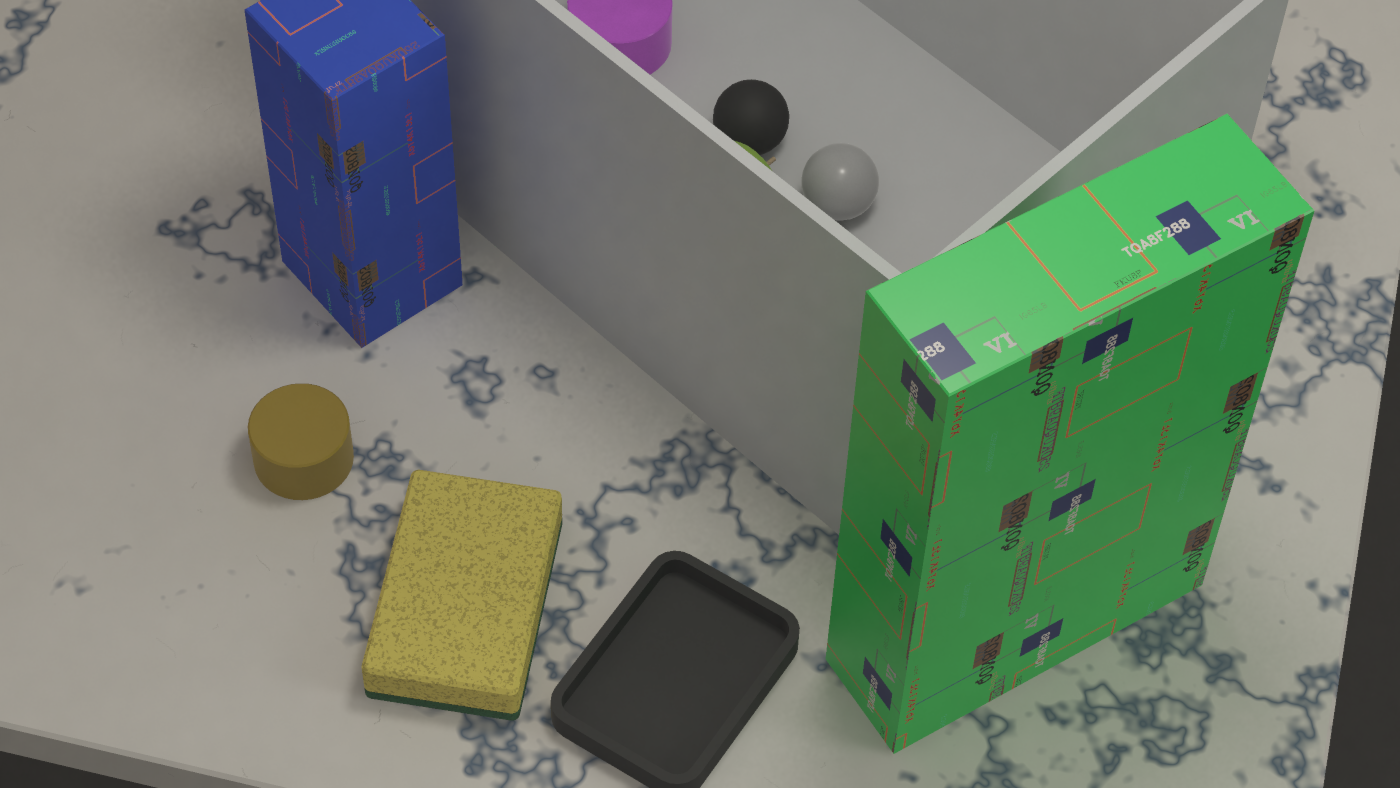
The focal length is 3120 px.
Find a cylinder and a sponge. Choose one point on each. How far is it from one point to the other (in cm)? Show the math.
Cylinder: pixel (301, 441), depth: about 149.4 cm
Sponge: pixel (463, 595), depth: about 145.3 cm
Gap in the image plane: about 10.8 cm
Depth gap = 149.4 - 145.3 = 4.1 cm
Total distance = sqrt(gap in the image plane^2 + depth gap^2) = sqrt(10.8^2 + 4.1^2) = 11.6 cm
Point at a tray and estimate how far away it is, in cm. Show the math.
Pixel: (675, 673)
Opposite edges: (605, 622), (745, 723)
Span in the image = sqrt((745 - 605)^2 + (723 - 622)^2) = 173 px
Real span: about 8.3 cm
Distance = focal length * real span / span in the image = 3120 * 8.3 / 173 = 149.7 cm
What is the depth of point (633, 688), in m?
1.454
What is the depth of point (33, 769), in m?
2.146
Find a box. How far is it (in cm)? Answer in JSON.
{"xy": [1055, 426], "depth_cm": 127.0}
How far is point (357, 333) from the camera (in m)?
1.555
